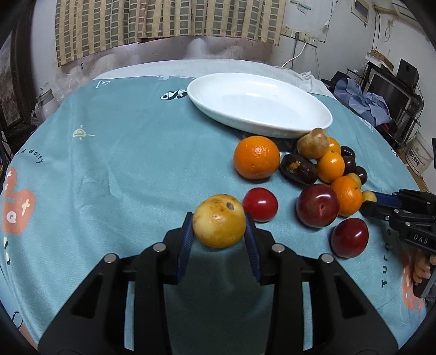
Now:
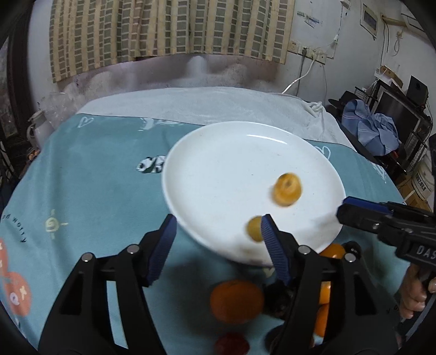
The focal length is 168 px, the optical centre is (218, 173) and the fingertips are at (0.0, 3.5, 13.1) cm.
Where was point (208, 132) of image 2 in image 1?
[218, 78]
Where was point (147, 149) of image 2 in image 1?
[169, 88]
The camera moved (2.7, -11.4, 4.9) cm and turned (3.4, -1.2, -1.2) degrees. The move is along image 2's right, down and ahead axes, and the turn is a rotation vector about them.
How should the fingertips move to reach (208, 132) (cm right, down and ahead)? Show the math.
Same point in image 1: (218, 78)
Lens distortion: too large to triangulate
Depth by eye ≈ 28.2 cm
Right of the camera = (x − centre x) × depth / focal length = (208 − 218) × 28.2 / 168 = -1.7 cm
Down from the camera = (y − centre y) × depth / focal length = (132 − 173) × 28.2 / 168 = -6.9 cm
Offset = (right, down, depth) − fingertips = (-1.7, -6.9, 28.2) − (0.0, 3.5, 13.1) = (-1.7, -10.4, 15.1) cm
Between the fingers? no
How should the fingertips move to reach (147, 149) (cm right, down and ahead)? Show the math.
Same point in image 1: (169, 88)
Lens distortion: too large to triangulate
Depth by eye ≈ 26.7 cm
Right of the camera ≈ -12.0 cm
Down from the camera ≈ -4.0 cm
Offset = (right, down, depth) − fingertips = (-12.0, -4.0, 26.7) − (0.0, 3.5, 13.1) = (-12.0, -7.5, 13.6) cm
Between the fingers? no
